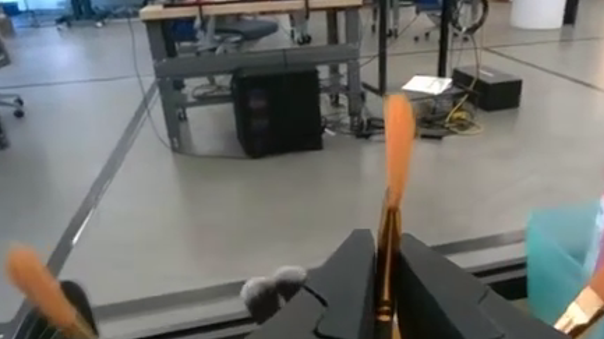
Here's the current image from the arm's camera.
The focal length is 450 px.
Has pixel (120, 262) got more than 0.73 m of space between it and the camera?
yes
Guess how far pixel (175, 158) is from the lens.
About 2.69 m.
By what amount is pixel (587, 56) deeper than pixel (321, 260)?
I'd say 2.38 m.
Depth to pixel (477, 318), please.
I'd estimate 0.06 m.
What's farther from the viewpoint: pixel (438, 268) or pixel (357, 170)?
My answer is pixel (357, 170).
